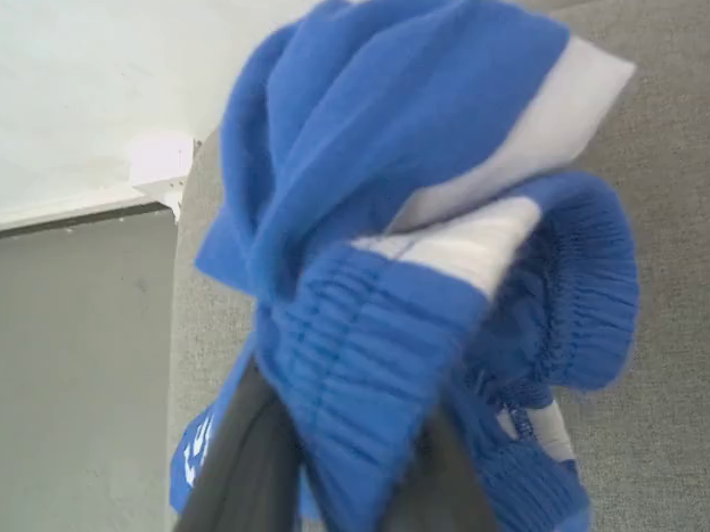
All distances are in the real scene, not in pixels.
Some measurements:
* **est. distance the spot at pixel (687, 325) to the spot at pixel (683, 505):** 7.3 cm
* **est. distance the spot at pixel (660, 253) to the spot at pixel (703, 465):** 9.0 cm
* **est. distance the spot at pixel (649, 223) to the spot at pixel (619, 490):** 11.9 cm
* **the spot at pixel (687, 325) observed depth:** 24.8 cm
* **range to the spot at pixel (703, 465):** 23.5 cm
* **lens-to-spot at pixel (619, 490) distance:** 24.5 cm
